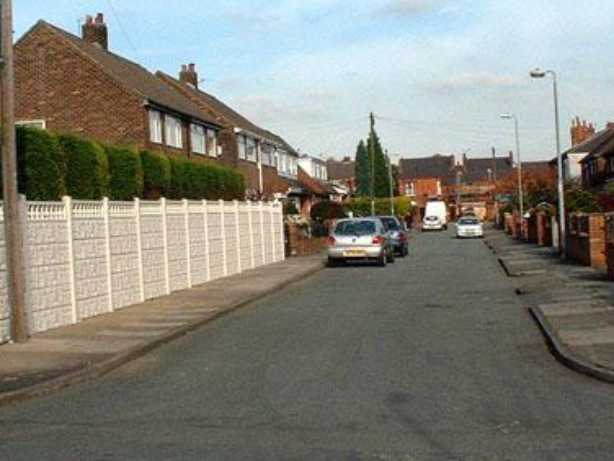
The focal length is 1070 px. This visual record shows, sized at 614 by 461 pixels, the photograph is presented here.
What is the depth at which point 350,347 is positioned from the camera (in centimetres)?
1626

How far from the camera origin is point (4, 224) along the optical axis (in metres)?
16.6

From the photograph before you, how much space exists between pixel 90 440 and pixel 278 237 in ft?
110

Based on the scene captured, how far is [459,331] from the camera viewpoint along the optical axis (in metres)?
17.9

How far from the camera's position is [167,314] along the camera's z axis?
69.8ft

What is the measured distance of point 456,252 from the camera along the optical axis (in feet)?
161

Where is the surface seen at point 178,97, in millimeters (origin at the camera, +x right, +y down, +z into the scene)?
(-5772, -6004, 48511)

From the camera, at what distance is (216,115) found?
53498mm

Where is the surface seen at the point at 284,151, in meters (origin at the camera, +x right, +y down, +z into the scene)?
(-1.40, -5.08, 68.71)

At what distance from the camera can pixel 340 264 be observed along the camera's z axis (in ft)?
133

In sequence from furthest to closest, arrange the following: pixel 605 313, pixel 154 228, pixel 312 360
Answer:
pixel 154 228 > pixel 605 313 > pixel 312 360

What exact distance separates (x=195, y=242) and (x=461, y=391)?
17.9 metres

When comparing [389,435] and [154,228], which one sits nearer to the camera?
[389,435]

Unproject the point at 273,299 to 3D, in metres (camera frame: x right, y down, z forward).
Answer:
(-0.80, 1.67, 25.84)

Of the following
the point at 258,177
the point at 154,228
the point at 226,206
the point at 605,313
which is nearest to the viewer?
the point at 605,313

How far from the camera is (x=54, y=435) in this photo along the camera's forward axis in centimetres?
1021

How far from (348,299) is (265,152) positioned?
37.6 m

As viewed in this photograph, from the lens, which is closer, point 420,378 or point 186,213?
point 420,378

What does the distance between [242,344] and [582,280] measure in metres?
12.1

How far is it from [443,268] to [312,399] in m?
25.1

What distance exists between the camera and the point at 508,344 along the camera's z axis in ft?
52.6

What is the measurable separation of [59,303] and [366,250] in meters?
20.4

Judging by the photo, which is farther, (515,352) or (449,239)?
(449,239)
